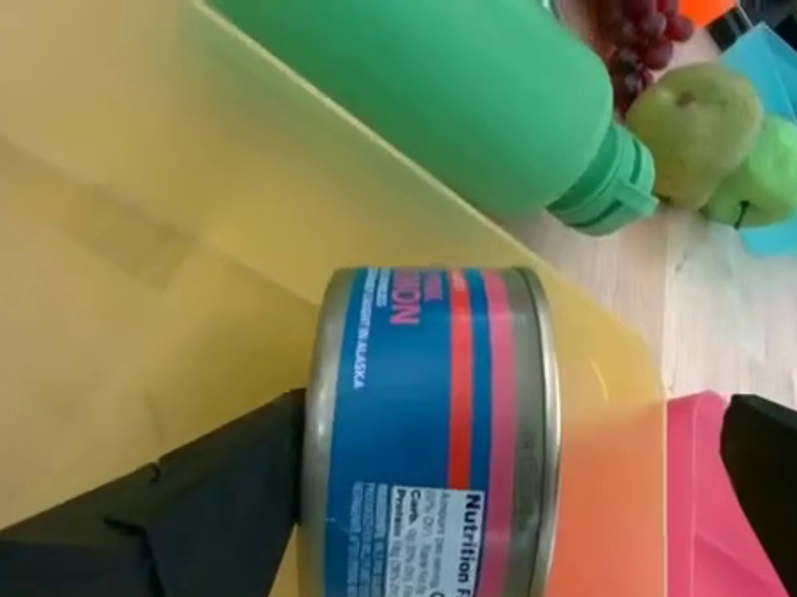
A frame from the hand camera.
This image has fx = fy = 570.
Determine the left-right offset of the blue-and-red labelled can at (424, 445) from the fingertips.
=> left: 1.6 centimeters
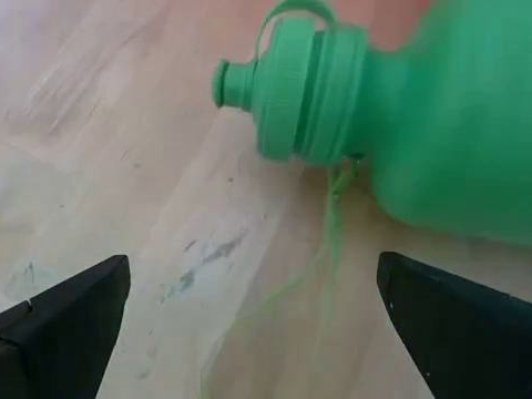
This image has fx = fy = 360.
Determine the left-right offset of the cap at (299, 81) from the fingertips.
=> right: 1.4 centimeters
